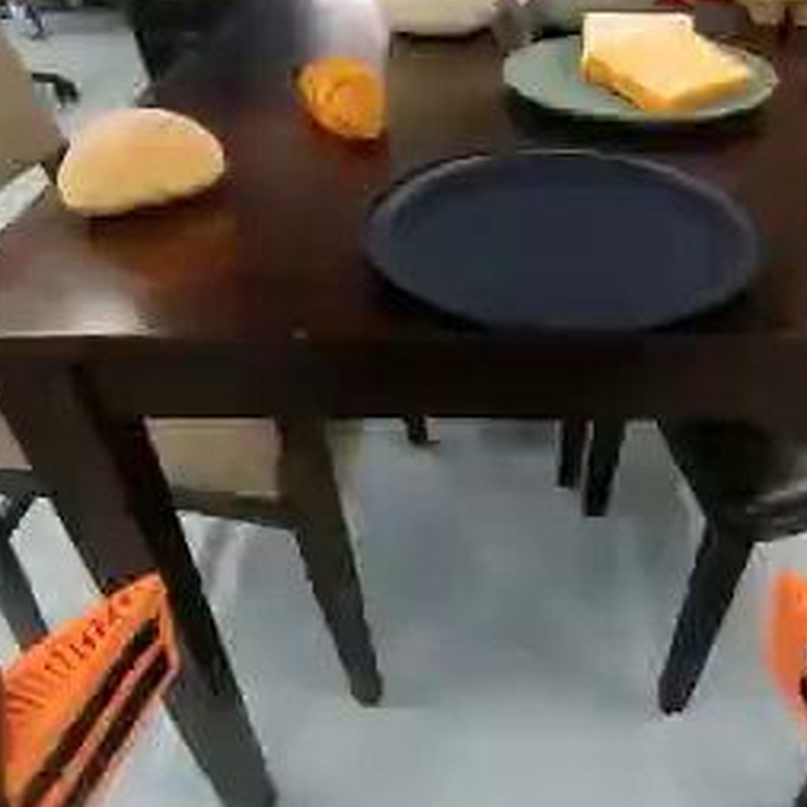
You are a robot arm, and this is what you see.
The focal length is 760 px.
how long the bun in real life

Estimated 0.11 m.

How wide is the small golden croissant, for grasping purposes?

Somewhere near 0.08 m.

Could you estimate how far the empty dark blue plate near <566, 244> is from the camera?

Close to 0.49 m.

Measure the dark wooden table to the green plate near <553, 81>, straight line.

I'd say 0.42 m.

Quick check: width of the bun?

That'd be about 0.07 m.

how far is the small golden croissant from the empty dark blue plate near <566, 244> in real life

About 0.27 m, straight-line.

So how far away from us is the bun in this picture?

0.51 m from the camera.

